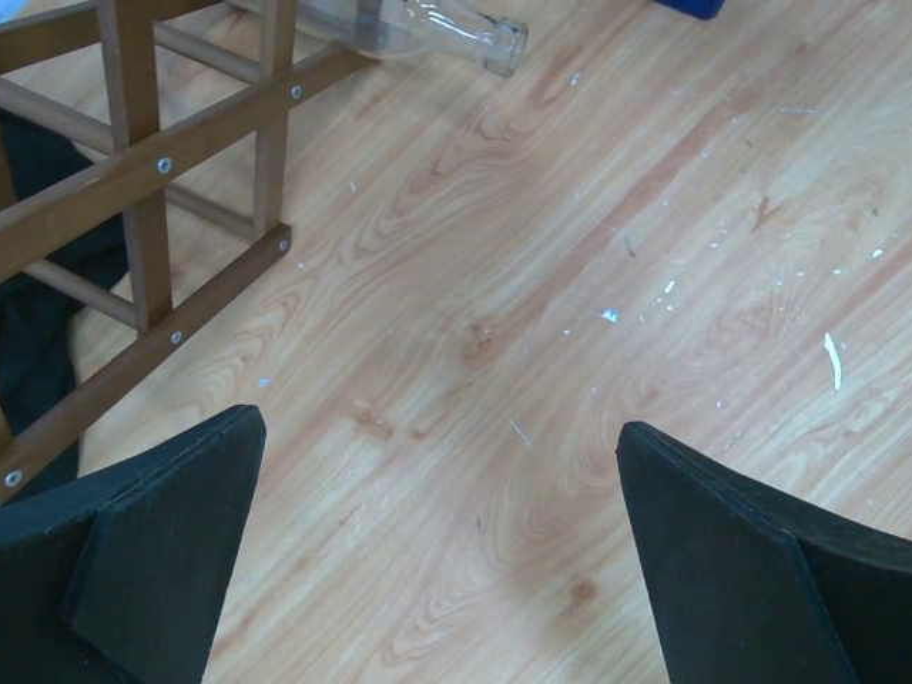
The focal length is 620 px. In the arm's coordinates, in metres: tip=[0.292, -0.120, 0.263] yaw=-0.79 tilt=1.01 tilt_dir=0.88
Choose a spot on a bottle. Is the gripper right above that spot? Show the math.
Bottle: pixel (394, 29)
Where the gripper would land: (500, 426)
Error right in the picture ≈ -0.057 m
Error up in the picture ≈ 0.221 m
Picture right, in the arm's axes = (cos(yaw), sin(yaw)) = (cos(-0.79), sin(-0.79)) = (0.704, -0.710)
Picture up, in the arm's axes = (-sin(yaw), cos(yaw)) = (0.710, 0.704)
Move = error right × picture right + error up × picture up = -0.057 × (0.704, -0.710) + 0.221 × (0.710, 0.704) = (0.117, 0.196) m
New position = tip + move = (0.292, -0.120) + (0.117, 0.196) = (0.409, 0.076) m
Length of the move = √(0.117² + 0.196²) = 0.228 m
Lined up (within 0.02 m)? 0.228 ≥ 0.02, so no
